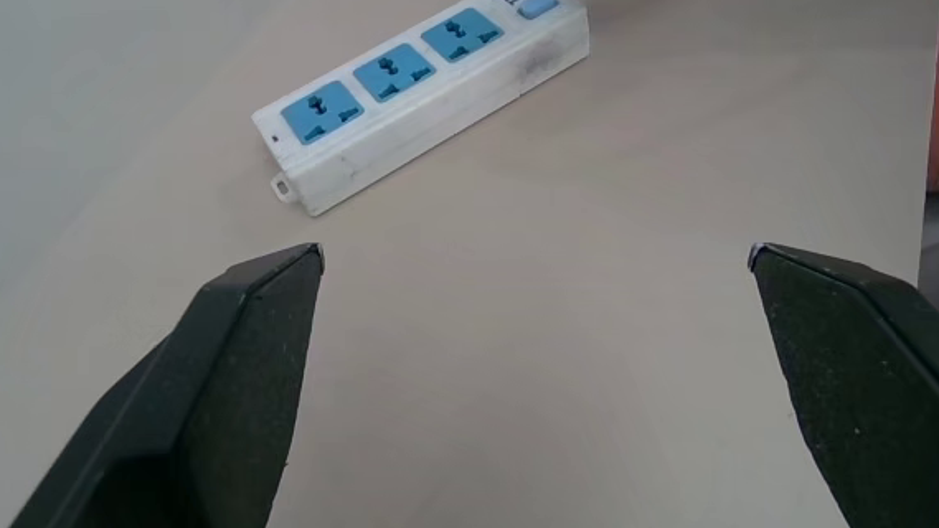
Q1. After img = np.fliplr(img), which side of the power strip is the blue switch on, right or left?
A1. Left.

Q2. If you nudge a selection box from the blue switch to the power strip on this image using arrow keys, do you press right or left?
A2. Left.

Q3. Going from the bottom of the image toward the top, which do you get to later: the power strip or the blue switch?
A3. The blue switch.

